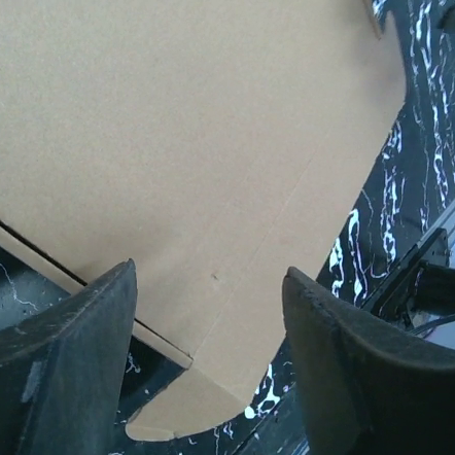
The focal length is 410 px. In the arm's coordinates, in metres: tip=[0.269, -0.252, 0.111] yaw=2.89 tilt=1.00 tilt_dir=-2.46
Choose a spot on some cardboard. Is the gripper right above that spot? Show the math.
Cardboard: at (188, 125)
Where the gripper would land: (150, 258)
Offset right in the picture ~ 0.021 m
Offset up in the picture ~ 0.058 m
Picture right, in the arm's axes = (cos(yaw), sin(yaw)) = (cos(2.89), sin(2.89)) = (-0.969, 0.249)
Picture up, in the arm's axes = (-sin(yaw), cos(yaw)) = (-0.249, -0.969)
Move = offset right * picture right + offset up * picture up = 0.021 * (-0.969, 0.249) + 0.058 * (-0.249, -0.969) = (-0.035, -0.051) m
Target = tip + move = (0.269, -0.252) + (-0.035, -0.051) = (0.234, -0.303) m
Length of the move = sqrt((-0.035)**2 + (-0.051)**2) = 0.062 m
Lined up (within 0.02 m)? 0.062 >= 0.02, so no
